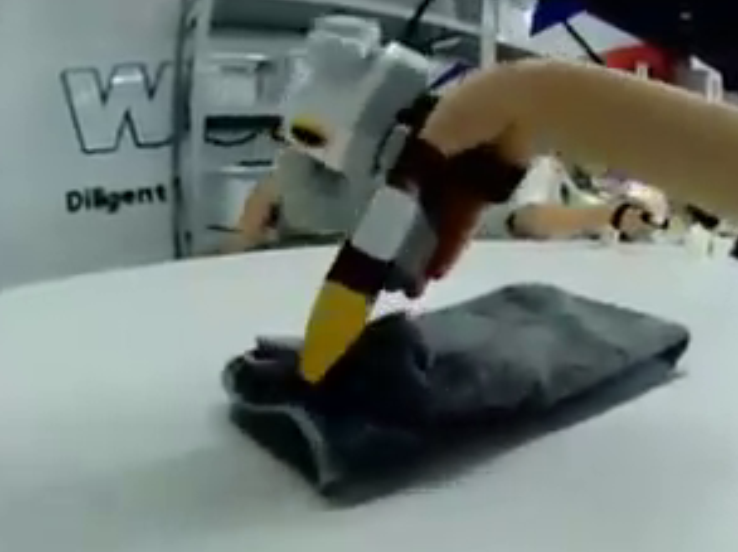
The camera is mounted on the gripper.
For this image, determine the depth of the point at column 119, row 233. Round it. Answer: 2.4 meters.
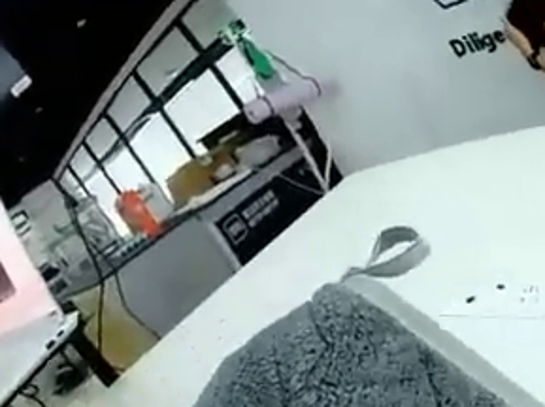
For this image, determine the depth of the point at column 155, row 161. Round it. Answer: 4.8 meters.
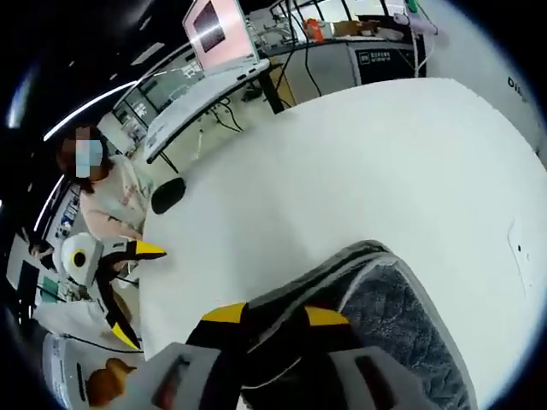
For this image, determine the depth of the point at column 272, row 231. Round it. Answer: 0.2 meters.
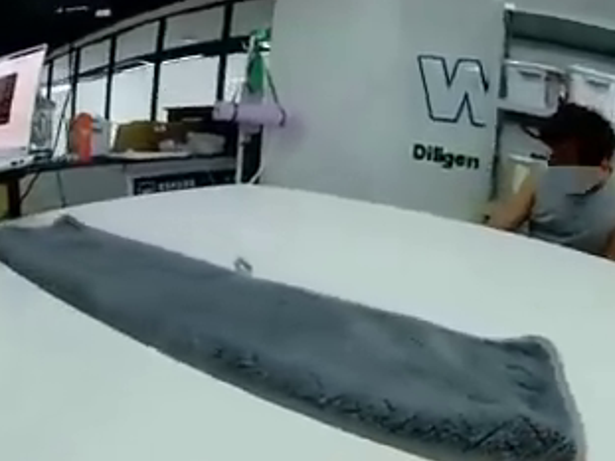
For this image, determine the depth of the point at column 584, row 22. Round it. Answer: 1.7 meters.
